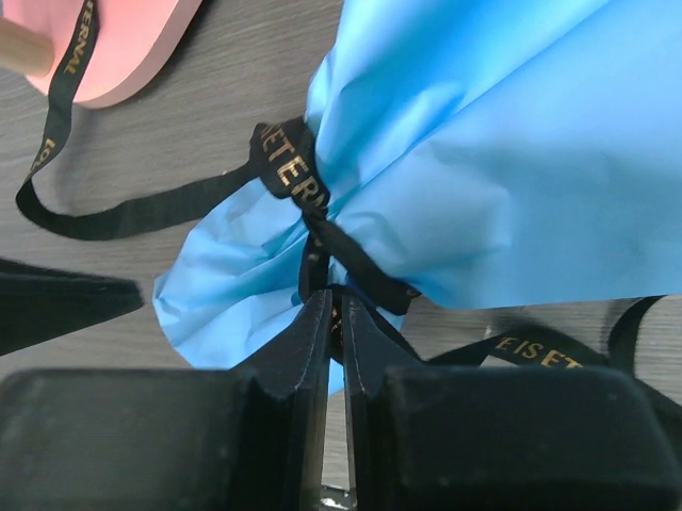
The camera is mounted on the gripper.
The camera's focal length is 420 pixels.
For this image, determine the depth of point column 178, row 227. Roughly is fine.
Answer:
11 inches
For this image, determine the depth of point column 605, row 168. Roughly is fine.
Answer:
4 inches
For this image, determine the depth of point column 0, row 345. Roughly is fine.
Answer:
6 inches
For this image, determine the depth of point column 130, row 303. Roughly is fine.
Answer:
7 inches
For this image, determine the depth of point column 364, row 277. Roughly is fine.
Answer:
6 inches
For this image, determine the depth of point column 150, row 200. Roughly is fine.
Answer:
12 inches
